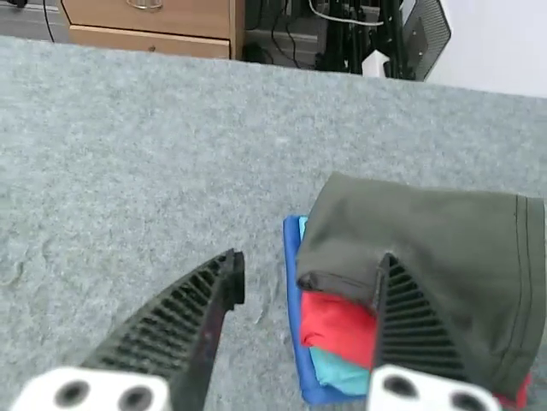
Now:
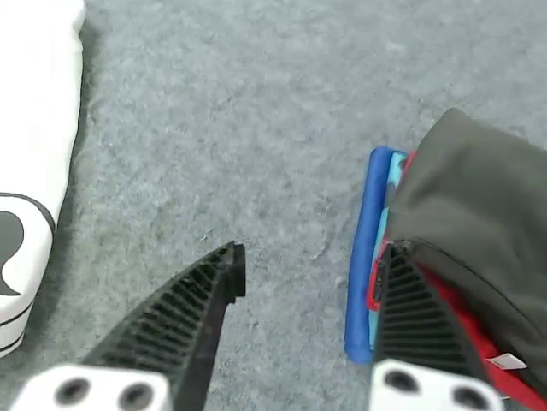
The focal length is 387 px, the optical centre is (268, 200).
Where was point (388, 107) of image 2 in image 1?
[288, 186]
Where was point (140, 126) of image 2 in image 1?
[87, 251]
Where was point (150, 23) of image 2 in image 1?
[85, 171]
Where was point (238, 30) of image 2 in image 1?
[157, 159]
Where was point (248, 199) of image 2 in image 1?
hidden
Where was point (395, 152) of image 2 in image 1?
[301, 217]
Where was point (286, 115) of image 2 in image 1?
[208, 211]
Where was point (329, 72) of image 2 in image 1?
[235, 172]
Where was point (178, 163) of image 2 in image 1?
[124, 274]
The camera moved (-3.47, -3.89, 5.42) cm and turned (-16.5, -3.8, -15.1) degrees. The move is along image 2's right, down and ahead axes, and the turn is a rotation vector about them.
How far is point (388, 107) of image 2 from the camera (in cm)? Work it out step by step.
Same point in image 1: (288, 186)
Lens distortion: small
Without the rotation = (288, 186) rotated by (16.5, 3.8, 15.1) degrees = (334, 81)
Shift in x = 334 − 388 = -54 px
Pixels from centre = 334 − 268 = 66 px
Depth = (focal length × move right − pixels from centre × move ahead) ÷ shift = (387 × (-3.47) − 66 × 5.42) ÷ (-54) = (-1342.89 − 357.72) ÷ (-54) = -1700.61 ÷ (-54) = 31.5 cm
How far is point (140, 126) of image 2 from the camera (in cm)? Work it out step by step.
Same point in image 1: (87, 251)
Lens distortion: small
Without the rotation = (87, 251) rotated by (16.5, 3.8, 15.1) degrees = (122, 95)
Shift in y = 95 − 126 = -31 px
Pixels from centre = 95 − 200 = -105 px
Depth = (focal length × move down − pixels from centre × move ahead) ÷ shift = (387 × (-3.89) − (-105) × 5.42) ÷ (-31) = (-1505.43 − (-569.1)) ÷ (-31) = -936.33 ÷ (-31) = 30.2 cm
